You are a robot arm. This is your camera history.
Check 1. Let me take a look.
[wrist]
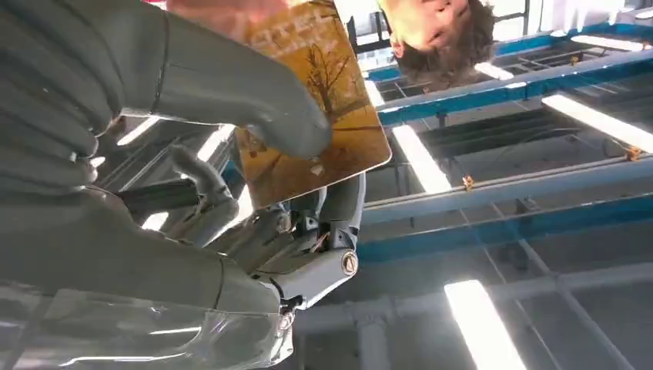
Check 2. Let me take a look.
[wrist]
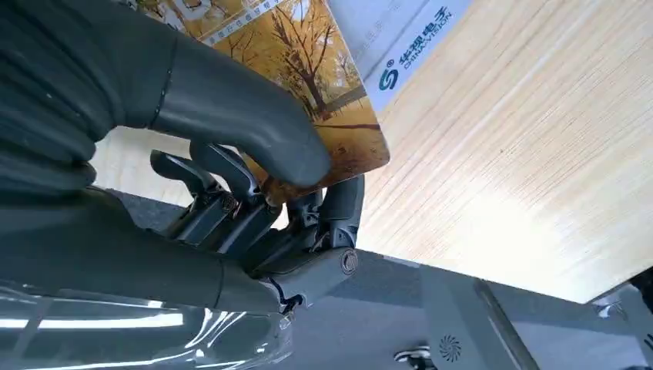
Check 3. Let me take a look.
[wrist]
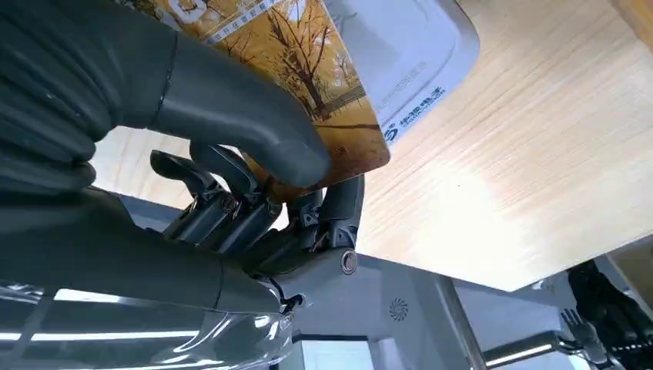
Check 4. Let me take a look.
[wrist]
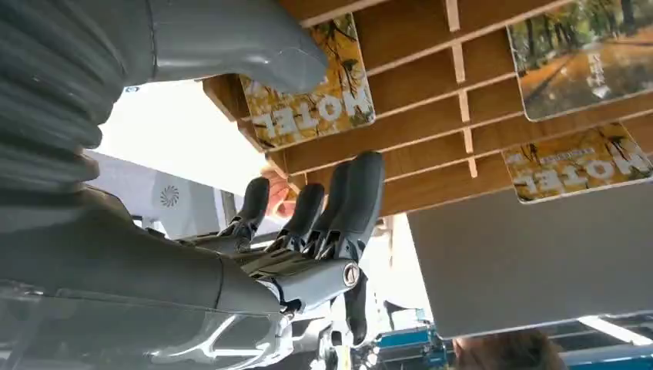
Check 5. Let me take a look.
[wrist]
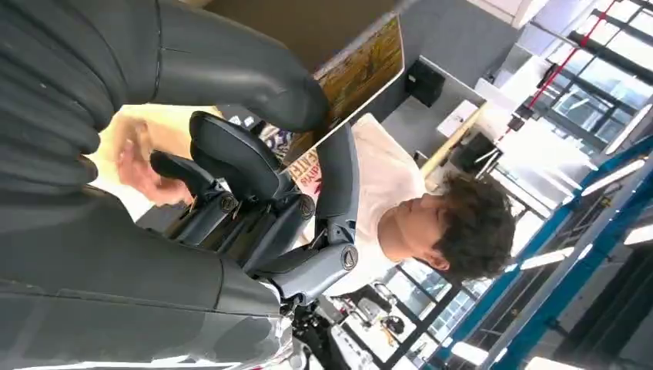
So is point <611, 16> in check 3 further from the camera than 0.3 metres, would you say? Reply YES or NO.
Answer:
NO
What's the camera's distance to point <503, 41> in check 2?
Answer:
0.17 metres
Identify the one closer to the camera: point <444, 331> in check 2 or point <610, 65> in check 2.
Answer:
point <610, 65> in check 2
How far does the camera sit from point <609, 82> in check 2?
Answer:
0.20 metres
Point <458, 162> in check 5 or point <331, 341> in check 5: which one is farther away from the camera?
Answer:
point <458, 162> in check 5
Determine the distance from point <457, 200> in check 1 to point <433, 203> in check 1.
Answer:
0.18 metres
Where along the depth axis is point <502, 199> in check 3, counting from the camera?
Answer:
0.30 metres
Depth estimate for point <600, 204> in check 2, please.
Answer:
0.30 metres
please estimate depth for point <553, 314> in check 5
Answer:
3.86 metres
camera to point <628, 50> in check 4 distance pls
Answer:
0.13 metres
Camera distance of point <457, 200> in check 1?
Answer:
2.51 metres
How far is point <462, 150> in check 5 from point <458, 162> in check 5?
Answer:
0.11 metres
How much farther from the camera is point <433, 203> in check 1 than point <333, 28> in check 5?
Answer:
2.26 metres
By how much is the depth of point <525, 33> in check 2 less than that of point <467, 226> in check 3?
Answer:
0.15 metres
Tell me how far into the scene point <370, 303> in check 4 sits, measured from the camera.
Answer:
2.08 metres
